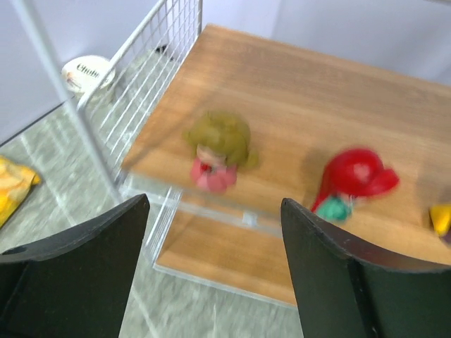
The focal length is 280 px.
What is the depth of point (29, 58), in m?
0.445
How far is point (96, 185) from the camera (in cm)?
44.9
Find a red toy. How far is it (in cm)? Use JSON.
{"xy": [356, 175], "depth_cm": 14.9}
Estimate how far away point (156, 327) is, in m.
0.357
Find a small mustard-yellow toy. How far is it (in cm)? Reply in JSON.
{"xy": [440, 213], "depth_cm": 17.9}
